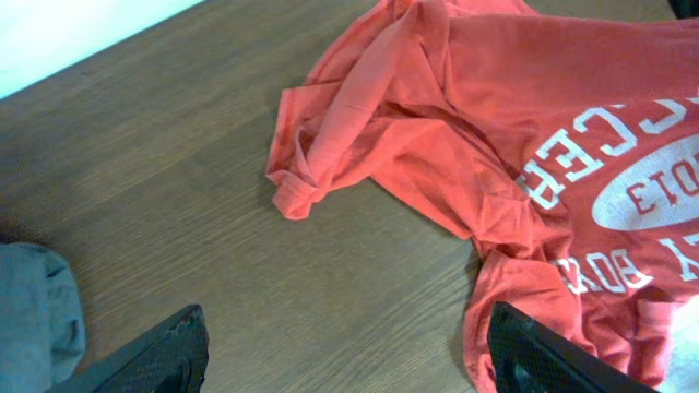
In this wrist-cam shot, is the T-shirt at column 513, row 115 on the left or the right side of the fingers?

My answer: right.

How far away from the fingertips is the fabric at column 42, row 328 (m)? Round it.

approx 0.32 meters

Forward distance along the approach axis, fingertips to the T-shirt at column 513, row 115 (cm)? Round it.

Roughly 25 centimeters ahead of the tips.

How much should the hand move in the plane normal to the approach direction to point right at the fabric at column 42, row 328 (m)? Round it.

It's 0.25 meters to the left and 0.15 meters down.

